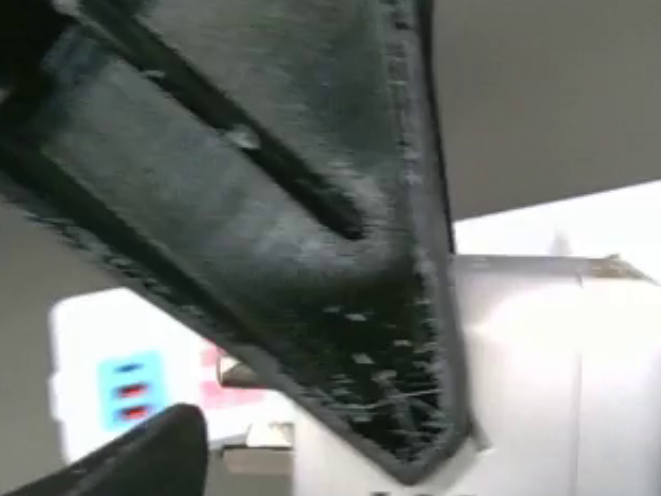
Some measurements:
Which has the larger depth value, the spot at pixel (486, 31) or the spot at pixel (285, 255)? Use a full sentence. Comparing how far the spot at pixel (486, 31) and the spot at pixel (285, 255) are from the camera, the farther is the spot at pixel (486, 31).
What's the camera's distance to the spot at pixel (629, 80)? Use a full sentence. Relative to the camera, the spot at pixel (629, 80) sits at a depth of 444 mm.
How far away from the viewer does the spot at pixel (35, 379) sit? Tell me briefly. The depth of the spot at pixel (35, 379) is 425 mm.
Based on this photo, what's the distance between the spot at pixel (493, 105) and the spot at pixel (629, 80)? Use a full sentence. The distance of the spot at pixel (493, 105) from the spot at pixel (629, 80) is about 77 mm.
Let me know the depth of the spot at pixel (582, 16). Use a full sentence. The z-distance from the camera to the spot at pixel (582, 16) is 462 mm.
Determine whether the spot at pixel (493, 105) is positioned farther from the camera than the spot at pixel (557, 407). yes
